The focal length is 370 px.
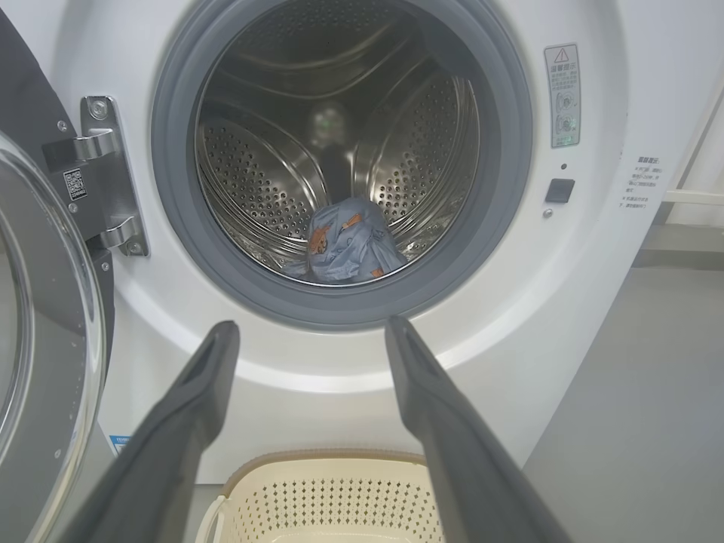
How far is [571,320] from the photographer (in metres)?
0.407

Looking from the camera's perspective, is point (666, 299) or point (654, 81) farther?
point (666, 299)

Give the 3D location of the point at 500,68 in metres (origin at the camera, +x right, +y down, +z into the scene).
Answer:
(0.105, -0.154, 0.284)

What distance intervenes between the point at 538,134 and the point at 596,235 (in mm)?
112

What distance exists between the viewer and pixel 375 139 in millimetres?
607

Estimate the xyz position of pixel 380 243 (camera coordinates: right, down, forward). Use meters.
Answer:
(0.023, -0.036, 0.493)

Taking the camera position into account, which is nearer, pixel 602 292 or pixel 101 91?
pixel 101 91

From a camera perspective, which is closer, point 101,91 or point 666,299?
point 101,91

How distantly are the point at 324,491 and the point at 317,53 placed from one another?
595 millimetres

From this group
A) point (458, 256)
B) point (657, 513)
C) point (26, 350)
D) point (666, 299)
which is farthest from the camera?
point (666, 299)

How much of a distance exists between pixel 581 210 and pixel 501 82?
14.6cm

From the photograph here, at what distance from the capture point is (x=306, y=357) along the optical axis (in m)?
0.419

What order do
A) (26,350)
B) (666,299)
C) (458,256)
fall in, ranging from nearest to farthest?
1. (26,350)
2. (458,256)
3. (666,299)

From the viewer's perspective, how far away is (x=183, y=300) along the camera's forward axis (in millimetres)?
360

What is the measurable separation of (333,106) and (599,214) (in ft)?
1.314

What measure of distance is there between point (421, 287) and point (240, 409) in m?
0.255

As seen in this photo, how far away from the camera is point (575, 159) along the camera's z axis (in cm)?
33.3

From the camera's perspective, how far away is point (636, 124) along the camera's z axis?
1.003ft

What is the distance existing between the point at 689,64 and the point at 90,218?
1.543 feet

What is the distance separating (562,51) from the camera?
0.936 feet

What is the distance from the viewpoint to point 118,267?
1.071 ft

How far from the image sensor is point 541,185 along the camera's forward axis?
343mm

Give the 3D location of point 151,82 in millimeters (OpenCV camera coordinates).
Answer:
(-160, -144, 257)
